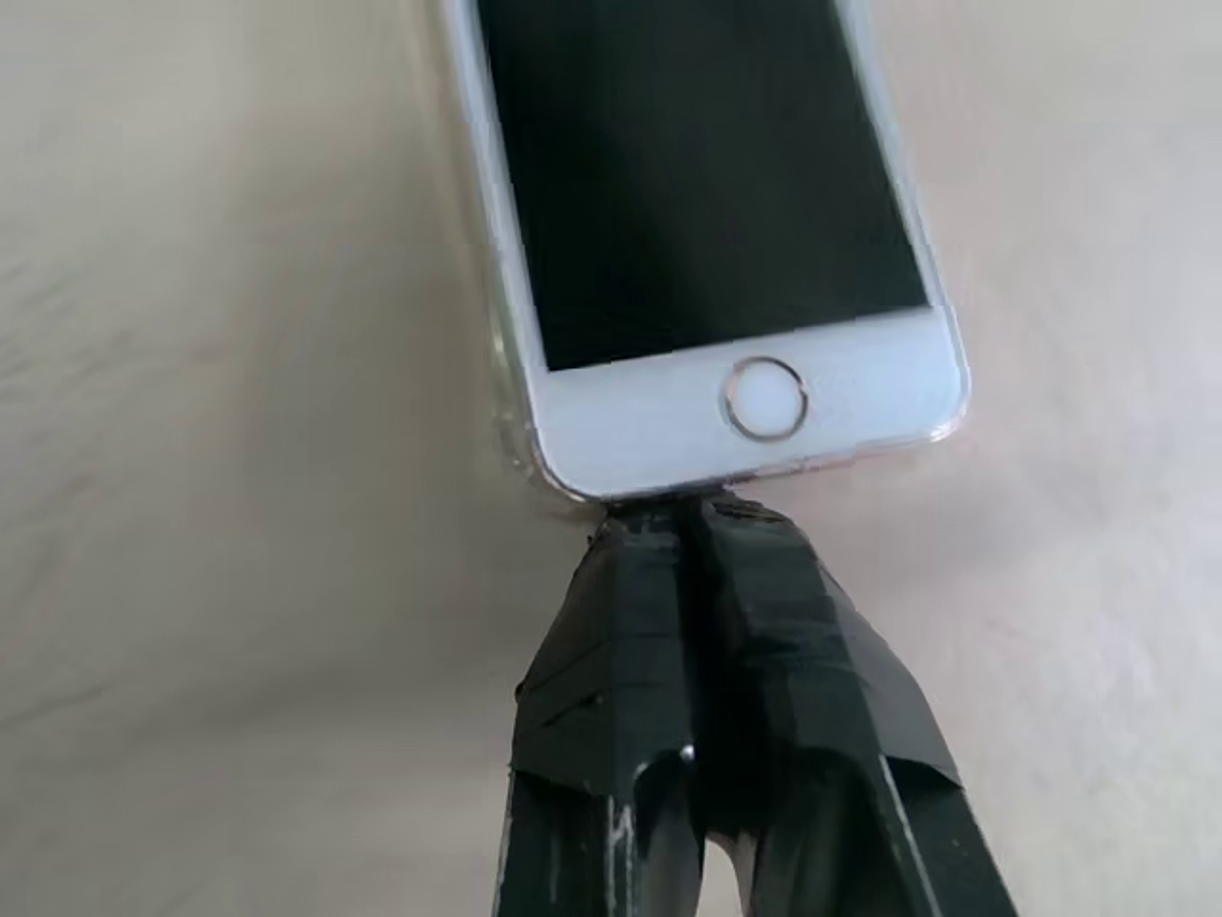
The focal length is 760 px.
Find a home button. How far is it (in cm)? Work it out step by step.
Position in the image: (764, 402)
Edges: (728, 381), (803, 419)
Size in pixels = √((803 − 728)² + (419 − 381)²) = 84 px
True size ≈ 1.1 cm
Distance = focal length × true size / size in pixels = 760 × 1.1 / 84 = 10.0 cm
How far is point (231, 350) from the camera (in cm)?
9.8
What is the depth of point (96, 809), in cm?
8.7
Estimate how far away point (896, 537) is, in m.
0.110
